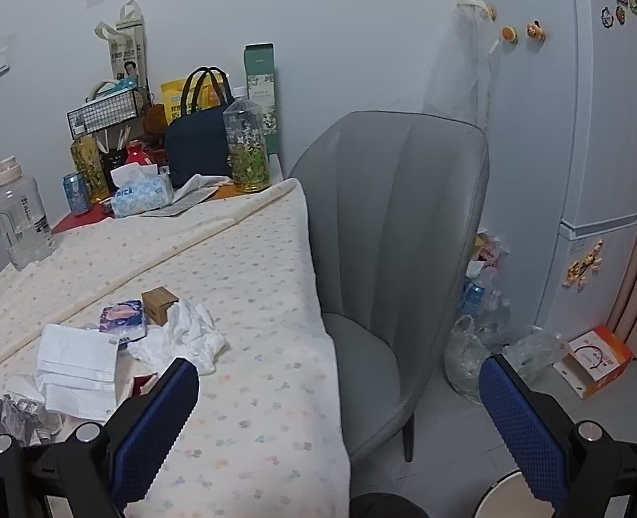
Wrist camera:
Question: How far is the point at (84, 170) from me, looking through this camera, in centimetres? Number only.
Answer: 83.7

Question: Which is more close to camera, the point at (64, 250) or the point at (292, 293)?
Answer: point at (292, 293)

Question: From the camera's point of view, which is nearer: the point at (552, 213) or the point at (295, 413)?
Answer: point at (295, 413)

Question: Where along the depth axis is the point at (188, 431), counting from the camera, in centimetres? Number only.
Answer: 26.0

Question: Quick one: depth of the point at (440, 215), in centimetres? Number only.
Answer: 53.8

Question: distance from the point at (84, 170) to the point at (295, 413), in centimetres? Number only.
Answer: 94.4

